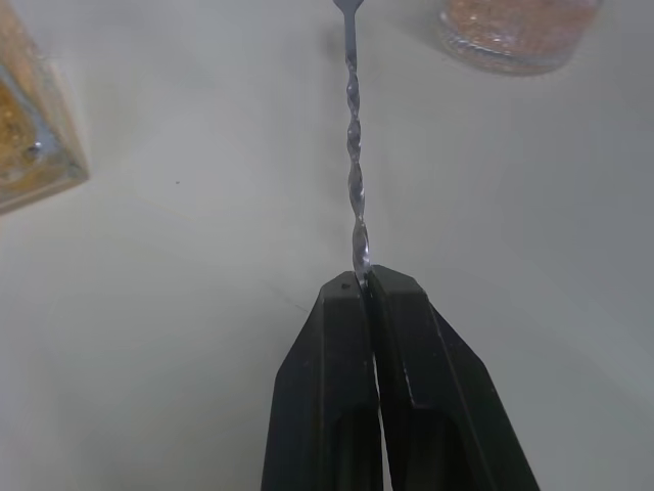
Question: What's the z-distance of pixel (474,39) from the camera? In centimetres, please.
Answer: 18.1

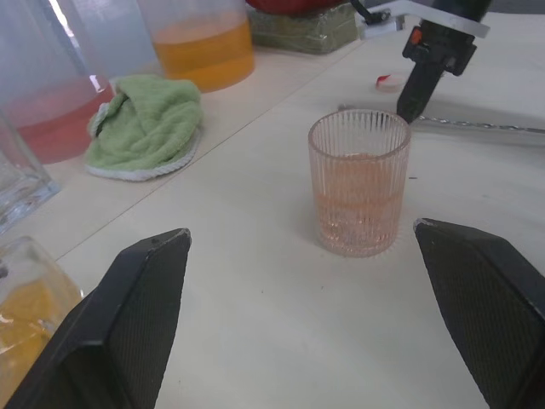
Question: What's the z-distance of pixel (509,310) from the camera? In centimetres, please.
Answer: 6.3

